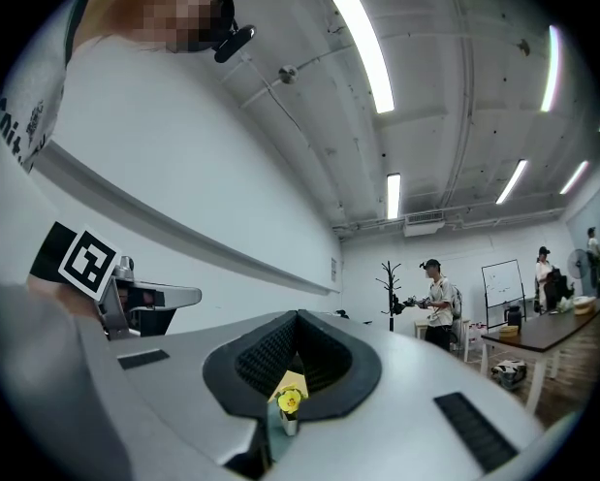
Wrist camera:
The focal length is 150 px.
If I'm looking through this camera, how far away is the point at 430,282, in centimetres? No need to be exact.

291

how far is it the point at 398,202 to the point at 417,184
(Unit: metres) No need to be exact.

1.01

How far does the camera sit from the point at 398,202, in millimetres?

2300

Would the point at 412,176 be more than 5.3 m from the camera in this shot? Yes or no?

No

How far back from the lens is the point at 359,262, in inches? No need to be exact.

161

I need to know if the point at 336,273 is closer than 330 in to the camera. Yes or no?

Yes

